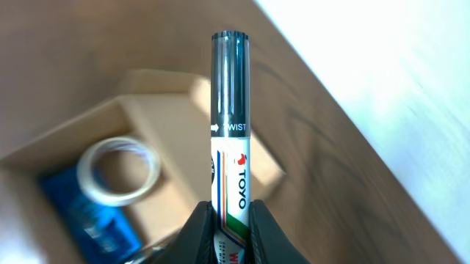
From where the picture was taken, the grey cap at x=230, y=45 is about 86mm away.
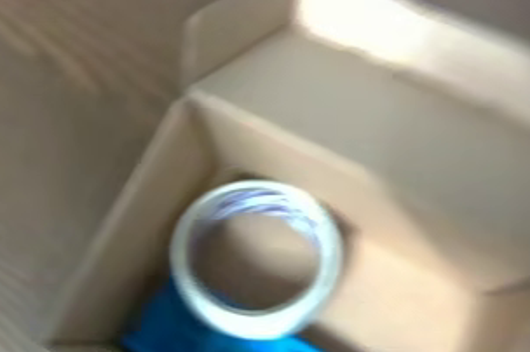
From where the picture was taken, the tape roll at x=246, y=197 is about 345mm away.
